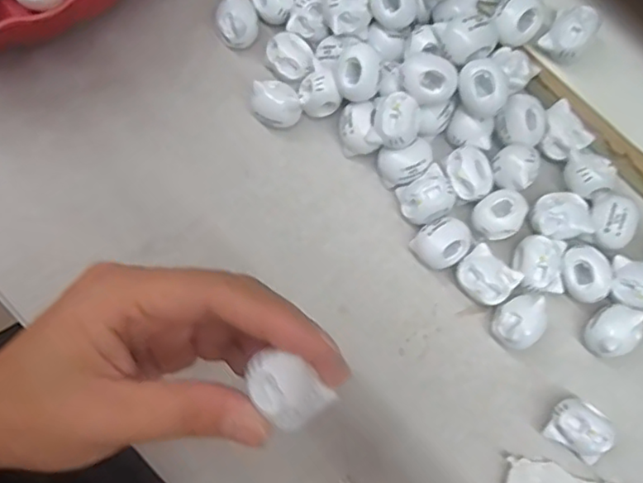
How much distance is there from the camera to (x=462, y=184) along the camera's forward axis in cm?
27.7

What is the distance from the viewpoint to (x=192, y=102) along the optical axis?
0.986ft

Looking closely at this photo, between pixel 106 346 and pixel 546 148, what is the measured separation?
0.702 ft

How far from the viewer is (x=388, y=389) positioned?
0.898 ft

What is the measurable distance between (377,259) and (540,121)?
100 mm

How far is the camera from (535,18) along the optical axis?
0.905ft

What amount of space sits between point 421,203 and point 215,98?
0.12 metres

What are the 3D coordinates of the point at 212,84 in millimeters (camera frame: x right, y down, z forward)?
(-55, -79, 303)

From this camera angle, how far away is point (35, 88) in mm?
303

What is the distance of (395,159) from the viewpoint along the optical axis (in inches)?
10.91

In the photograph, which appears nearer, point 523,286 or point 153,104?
point 523,286

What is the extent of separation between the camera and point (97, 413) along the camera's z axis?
18.3 cm

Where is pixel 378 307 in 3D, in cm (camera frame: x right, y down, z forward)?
(2.7, 3.1, 28.1)

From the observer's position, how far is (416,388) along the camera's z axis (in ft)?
0.90

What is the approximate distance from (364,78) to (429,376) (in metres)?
0.14

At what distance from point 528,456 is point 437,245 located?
0.10 metres

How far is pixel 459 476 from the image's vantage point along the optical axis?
0.27 m

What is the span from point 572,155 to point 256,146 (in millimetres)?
150

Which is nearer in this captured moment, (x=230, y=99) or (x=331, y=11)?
(x=331, y=11)

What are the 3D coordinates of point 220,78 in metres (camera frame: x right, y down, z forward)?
(-0.051, -0.082, 0.303)
